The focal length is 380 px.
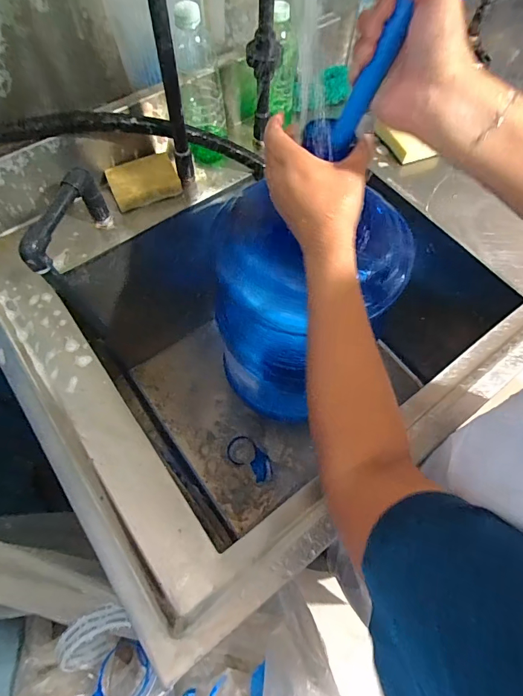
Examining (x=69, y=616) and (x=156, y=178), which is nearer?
(x=69, y=616)

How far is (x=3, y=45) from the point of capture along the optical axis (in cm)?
52.4

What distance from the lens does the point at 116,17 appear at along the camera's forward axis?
0.523m

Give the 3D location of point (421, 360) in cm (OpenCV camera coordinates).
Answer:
(35.7, 2.8, 84.5)

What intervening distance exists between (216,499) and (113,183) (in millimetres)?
586

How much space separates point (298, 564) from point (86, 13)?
0.783 m

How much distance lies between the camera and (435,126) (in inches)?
11.31

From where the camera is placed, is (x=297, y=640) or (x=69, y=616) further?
(x=297, y=640)

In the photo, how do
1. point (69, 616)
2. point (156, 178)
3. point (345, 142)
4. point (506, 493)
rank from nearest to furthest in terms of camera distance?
point (506, 493), point (345, 142), point (69, 616), point (156, 178)

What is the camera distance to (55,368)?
47.5cm

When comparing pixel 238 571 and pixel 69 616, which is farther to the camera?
pixel 69 616

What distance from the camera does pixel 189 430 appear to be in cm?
79.2

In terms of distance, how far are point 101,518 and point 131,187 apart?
45.7cm

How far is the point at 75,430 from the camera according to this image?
445 mm

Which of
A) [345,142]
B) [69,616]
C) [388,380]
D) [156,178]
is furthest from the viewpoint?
[156,178]

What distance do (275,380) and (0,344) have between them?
1.230 ft

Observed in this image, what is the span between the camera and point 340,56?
0.703 metres

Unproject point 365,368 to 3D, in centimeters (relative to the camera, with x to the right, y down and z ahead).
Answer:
(9.4, 1.9, 34.6)

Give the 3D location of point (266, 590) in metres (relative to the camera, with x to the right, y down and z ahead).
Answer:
(0.004, 0.237, 0.370)

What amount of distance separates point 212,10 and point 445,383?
2.175 feet

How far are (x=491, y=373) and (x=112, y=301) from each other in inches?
22.64

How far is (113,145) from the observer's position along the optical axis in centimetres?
58.0

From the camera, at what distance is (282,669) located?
17.91 inches
